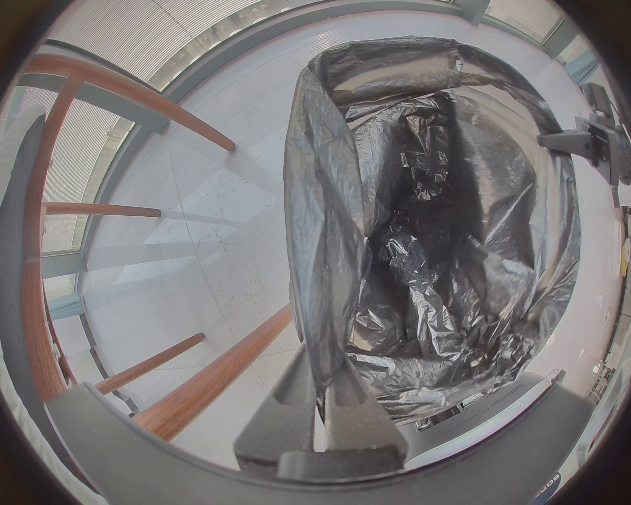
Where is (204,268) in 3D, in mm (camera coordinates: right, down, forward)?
(-300, 40, 418)

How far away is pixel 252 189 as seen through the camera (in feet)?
1.235

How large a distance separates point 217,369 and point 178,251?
46.1 centimetres

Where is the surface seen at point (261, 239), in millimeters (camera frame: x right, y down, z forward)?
(-123, -32, 383)

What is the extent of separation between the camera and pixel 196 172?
40.1 centimetres

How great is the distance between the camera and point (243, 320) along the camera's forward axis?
16.17 inches

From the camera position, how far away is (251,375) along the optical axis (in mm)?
428

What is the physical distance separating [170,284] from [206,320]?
0.184m

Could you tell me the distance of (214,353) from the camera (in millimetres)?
445

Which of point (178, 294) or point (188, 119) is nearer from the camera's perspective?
point (188, 119)

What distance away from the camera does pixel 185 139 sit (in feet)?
1.317

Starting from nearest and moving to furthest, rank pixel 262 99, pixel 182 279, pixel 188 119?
pixel 188 119 → pixel 262 99 → pixel 182 279

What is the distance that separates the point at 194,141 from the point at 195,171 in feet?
0.356

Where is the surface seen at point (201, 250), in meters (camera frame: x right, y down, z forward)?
(-0.309, -0.007, 0.416)

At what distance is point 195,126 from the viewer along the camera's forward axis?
0.244m

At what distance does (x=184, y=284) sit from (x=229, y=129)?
0.468 m

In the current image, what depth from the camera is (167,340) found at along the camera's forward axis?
1.599 ft

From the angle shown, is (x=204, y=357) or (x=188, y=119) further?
(x=204, y=357)

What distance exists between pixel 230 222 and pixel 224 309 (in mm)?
233

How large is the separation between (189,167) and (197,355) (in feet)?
1.997

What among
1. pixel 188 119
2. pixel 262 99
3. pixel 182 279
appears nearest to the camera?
pixel 188 119

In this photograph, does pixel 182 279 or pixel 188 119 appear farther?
pixel 182 279

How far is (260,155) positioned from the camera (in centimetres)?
36.6
